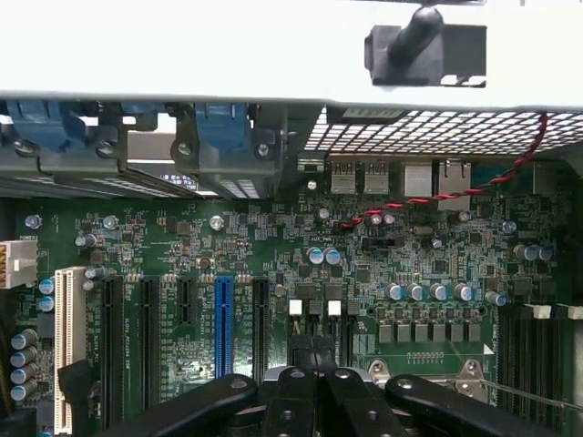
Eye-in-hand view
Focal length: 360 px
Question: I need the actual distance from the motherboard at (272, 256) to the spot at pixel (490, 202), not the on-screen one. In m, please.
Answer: roughly 0.132 meters

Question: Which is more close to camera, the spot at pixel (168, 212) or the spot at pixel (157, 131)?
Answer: That would be the spot at pixel (157, 131).

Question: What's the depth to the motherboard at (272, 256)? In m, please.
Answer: Approximately 0.203 meters.

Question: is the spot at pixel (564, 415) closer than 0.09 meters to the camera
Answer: no

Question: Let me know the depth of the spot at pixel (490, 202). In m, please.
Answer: 0.211 meters.

